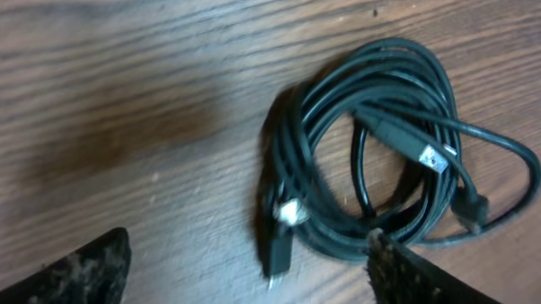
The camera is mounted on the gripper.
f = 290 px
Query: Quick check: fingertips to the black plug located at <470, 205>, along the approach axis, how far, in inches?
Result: The forward offset of the black plug located at <470, 205> from the gripper's fingertips along the gripper's pointing direction is 2 in.
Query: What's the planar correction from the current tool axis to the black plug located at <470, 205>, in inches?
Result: The alignment correction needed for the black plug located at <470, 205> in the gripper's frame is 4 in right and 1 in down.
